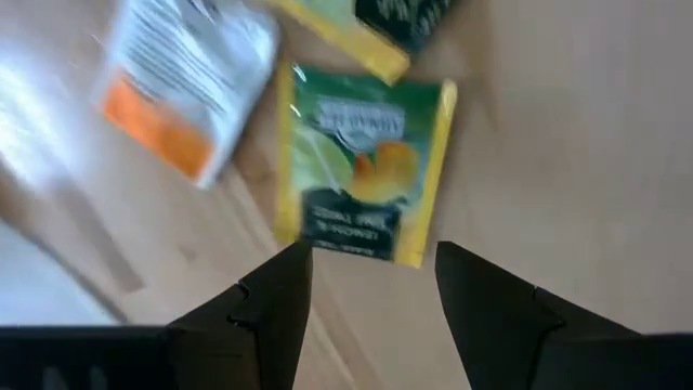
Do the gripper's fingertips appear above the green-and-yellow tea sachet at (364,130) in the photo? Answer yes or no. No.
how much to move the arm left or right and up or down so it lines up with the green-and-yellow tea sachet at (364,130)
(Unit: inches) Left 0.2 in and up 1.3 in.
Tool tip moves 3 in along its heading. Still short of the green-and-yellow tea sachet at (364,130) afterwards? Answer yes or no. No.
